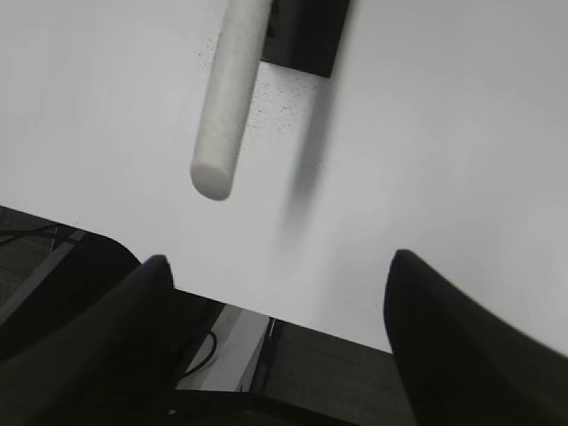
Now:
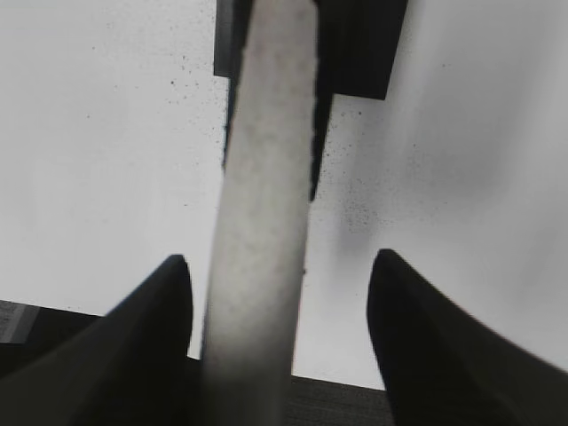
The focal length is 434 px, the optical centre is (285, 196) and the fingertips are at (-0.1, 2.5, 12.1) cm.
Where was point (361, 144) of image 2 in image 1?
[315, 108]
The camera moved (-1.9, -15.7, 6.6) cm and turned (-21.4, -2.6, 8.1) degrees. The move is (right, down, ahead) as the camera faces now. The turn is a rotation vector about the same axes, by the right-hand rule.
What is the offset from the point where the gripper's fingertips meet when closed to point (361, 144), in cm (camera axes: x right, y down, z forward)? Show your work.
In image 1: (315, 108)
Lens distortion: small
With the camera's turn undone = (315, 108) rotated by (21.4, 2.6, -8.1) degrees = (314, -90)
Parallax in y = -90 - 144 = -234 px
Pixels from centre = -90 - 196 = -286 px
Depth = (focal length * move down - pixels from centre * move ahead) / parallax = (434 * (-15.7) - (-286) * 6.6) / (-234) = (-6813.8 - (-1887.6)) / (-234) = -4926.2 / (-234) = 21.1 cm
Right of the camera = (x - centre x) * depth / focal length = (361 - 285) * 21.1 / 434 = 3.7 cm
Down from the camera = (y - centre y) * depth / focal length = (144 - 196) * 21.1 / 434 = -2.5 cm
Offset = (right, down, depth) - fingertips = (3.7, -2.5, 21.1) - (-0.1, 2.5, 12.1) = (3.8, -5.0, 9.0) cm
Would the fingertips close on that exact spot? no
